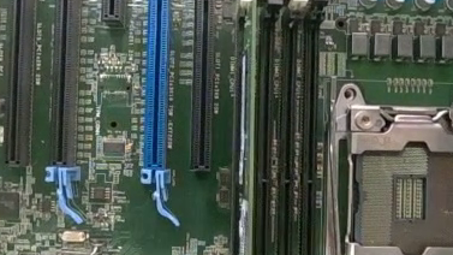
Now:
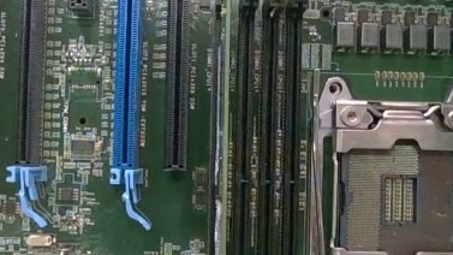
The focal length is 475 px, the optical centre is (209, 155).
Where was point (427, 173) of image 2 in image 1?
[435, 173]
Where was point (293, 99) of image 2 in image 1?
[311, 104]
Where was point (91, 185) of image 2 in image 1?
[122, 185]
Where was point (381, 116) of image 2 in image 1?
[393, 120]
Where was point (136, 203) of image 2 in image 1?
[165, 202]
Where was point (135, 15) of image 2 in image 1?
[164, 25]
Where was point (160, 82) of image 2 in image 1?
[186, 88]
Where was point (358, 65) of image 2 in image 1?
[371, 72]
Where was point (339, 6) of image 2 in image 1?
[353, 17]
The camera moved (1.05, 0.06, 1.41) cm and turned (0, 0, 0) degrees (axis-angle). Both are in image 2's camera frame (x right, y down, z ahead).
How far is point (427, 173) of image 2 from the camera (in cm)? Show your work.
Same point in image 1: (435, 173)
Lens distortion: small
Corrected for the turn = (435, 173) rotated by (0, 0, 0) degrees = (435, 173)
Disparity in x = 435 - 427 = 8 px, too small to triangulate
Depth by eye ≈ 20.0 cm
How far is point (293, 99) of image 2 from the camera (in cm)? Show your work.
Same point in image 1: (311, 104)
Lens distortion: small
Corrected for the turn = (311, 104) rotated by (0, 0, 0) degrees = (311, 104)
Disparity in x = 311 - 293 = 18 px
Pixels from centre = 311 - 209 = 102 px
Depth = (focal length × move right - pixels from centre × move ahead) / disparity = (475 × 1.05 - 102 × 1.41) / 18 = (498.75 - 143.82) / 18 = 354.93 / 18 = 19.7 cm
